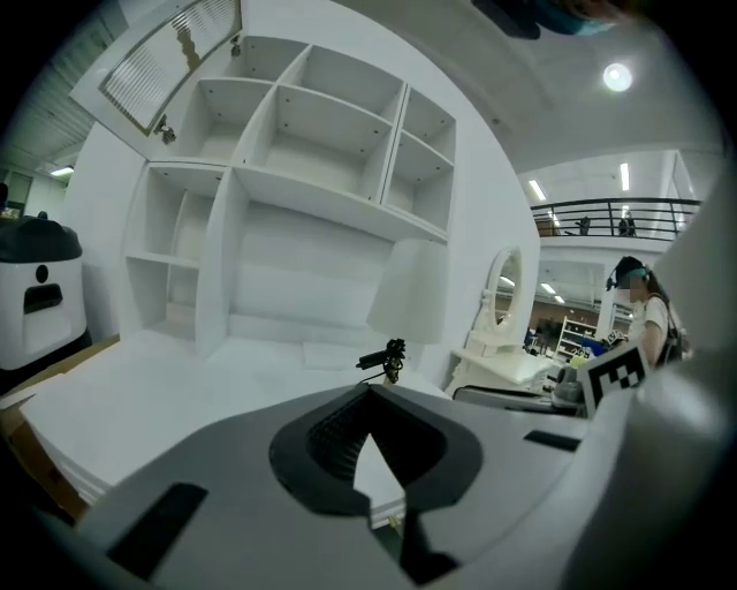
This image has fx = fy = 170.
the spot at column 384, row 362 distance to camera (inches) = 14.1
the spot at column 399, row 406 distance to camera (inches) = 3.1
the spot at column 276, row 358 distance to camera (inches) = 19.4
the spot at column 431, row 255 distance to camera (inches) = 10.8
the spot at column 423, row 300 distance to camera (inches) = 10.8
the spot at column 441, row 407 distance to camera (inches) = 3.0
